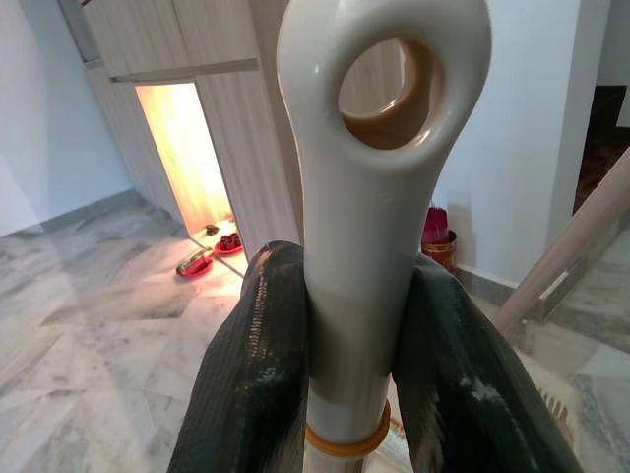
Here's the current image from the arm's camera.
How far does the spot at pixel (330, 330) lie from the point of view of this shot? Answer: That's 0.076 m.
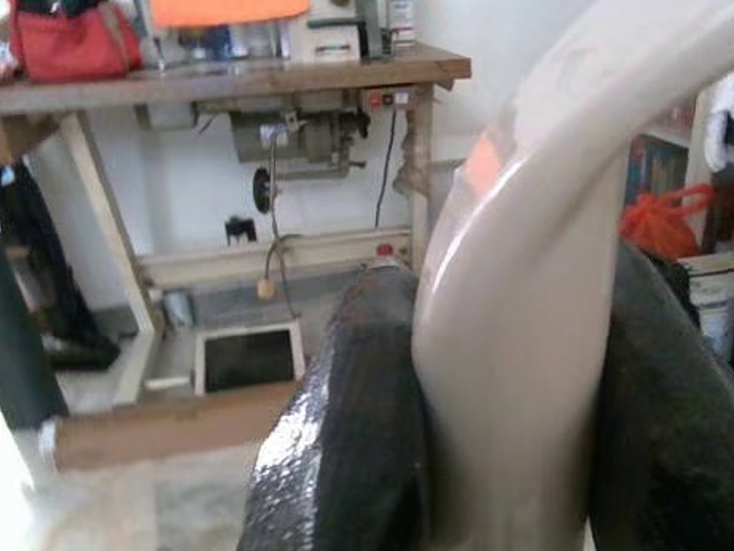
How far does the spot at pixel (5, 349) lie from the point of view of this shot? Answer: That's 1.321 m.
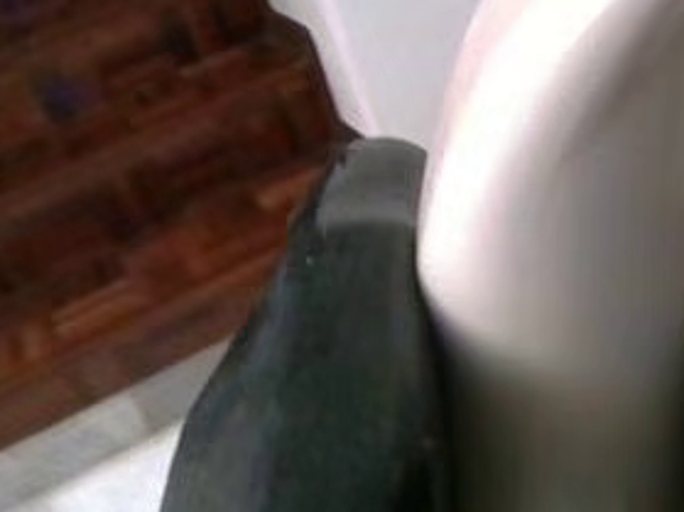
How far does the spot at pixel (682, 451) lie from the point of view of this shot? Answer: That's 0.070 m.
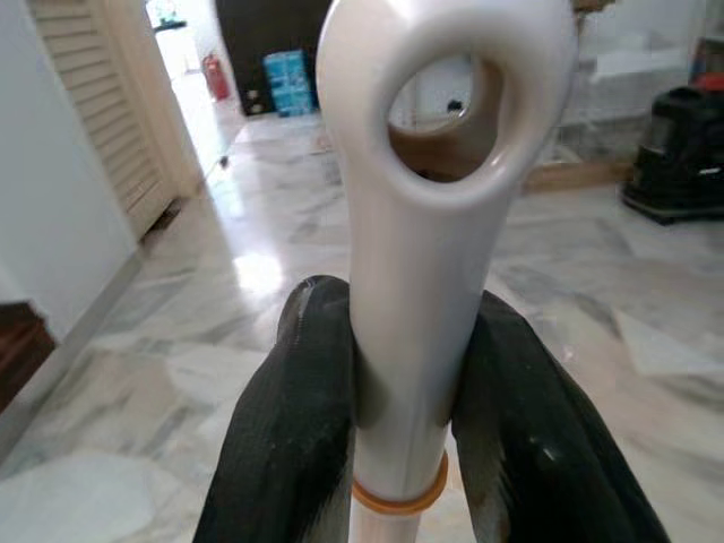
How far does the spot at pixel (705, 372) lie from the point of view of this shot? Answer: That's 0.992 m.
